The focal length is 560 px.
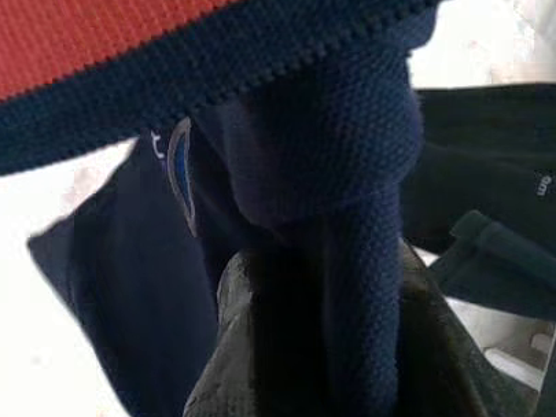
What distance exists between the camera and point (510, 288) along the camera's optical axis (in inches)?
20.94

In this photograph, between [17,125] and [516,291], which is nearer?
[17,125]

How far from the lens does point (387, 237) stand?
0.187 feet

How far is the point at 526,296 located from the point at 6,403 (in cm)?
78.2

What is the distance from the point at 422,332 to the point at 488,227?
0.514 m

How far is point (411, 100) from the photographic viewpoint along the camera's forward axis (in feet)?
0.190

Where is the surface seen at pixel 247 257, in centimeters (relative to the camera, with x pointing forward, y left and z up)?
(7.9, 0.4, -0.7)

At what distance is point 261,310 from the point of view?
0.065 meters

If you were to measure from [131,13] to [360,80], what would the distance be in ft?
0.078

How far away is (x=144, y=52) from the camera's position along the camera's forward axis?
0.055 meters

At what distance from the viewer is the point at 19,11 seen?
0.187ft

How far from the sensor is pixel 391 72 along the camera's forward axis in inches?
2.20

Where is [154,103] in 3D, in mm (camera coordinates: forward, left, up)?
(55, 12, 10)

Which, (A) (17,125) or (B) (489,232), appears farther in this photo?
(B) (489,232)

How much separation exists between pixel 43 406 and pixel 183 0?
99.3 cm

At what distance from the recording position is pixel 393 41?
0.182 ft

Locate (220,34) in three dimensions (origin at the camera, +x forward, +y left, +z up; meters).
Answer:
(0.053, 0.006, 0.017)

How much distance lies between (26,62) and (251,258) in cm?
3.8

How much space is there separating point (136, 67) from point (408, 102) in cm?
2.7

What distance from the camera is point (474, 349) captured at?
0.207ft

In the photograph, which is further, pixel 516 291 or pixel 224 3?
pixel 516 291
